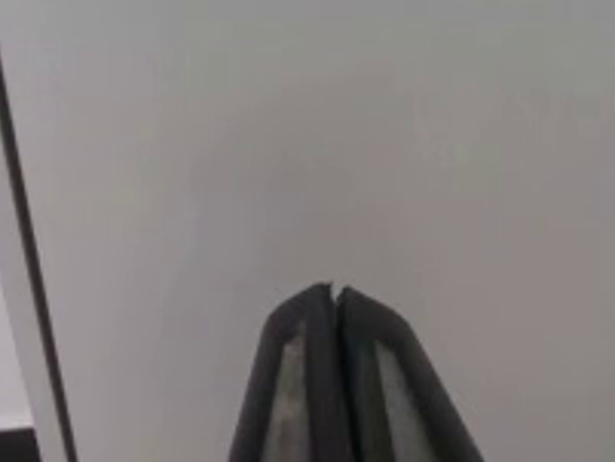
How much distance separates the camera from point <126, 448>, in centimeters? Around 37.1 cm
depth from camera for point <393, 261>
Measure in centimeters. Around 35.1 cm
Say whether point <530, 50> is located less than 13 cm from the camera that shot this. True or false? False
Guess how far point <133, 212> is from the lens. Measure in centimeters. Around 31.2 cm
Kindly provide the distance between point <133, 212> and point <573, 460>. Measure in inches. Around 9.7 in
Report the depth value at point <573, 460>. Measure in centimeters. Around 44.8 cm
